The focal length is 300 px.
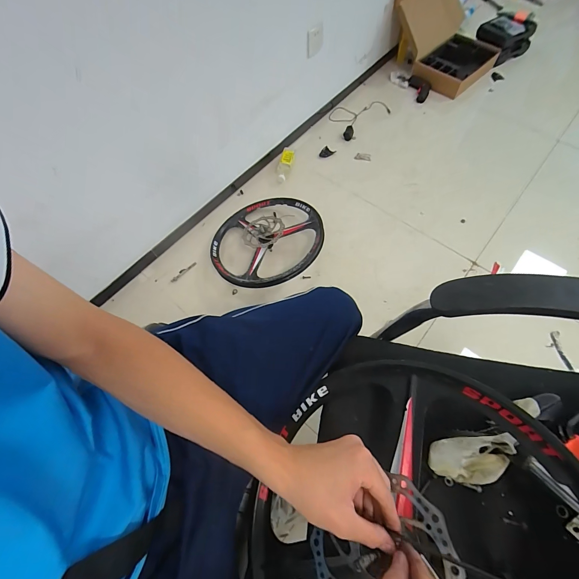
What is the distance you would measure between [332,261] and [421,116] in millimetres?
937

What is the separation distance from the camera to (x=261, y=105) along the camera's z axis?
39.33 inches

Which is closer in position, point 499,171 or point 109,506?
point 109,506

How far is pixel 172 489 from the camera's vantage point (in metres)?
0.393

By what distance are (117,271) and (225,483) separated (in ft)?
2.553

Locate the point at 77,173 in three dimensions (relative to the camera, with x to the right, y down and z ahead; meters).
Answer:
(-0.524, -0.286, 0.735)

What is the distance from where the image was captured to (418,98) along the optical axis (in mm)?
1465

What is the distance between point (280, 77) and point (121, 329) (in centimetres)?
105.6

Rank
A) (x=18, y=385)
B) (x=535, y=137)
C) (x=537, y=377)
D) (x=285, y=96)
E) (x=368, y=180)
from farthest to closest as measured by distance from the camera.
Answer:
(x=535, y=137)
(x=368, y=180)
(x=285, y=96)
(x=537, y=377)
(x=18, y=385)

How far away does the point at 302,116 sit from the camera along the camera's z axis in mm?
1394

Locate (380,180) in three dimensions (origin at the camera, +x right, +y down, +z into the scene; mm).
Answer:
(387, -459, 1259)

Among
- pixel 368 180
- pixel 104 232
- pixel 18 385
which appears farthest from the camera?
pixel 368 180

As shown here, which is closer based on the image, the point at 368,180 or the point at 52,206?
the point at 52,206

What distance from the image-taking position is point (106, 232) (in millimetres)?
866

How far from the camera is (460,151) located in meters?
1.395

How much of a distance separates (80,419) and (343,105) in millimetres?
1665

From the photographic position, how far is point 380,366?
42.5cm

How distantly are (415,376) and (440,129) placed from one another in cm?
146.1

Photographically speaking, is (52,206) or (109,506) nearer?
(109,506)

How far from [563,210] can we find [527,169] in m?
0.252

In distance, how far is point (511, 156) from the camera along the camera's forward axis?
137.3 cm

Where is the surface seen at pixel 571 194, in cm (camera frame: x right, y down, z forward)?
(114.1, -38.4, 120.4)

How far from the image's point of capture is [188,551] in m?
0.353
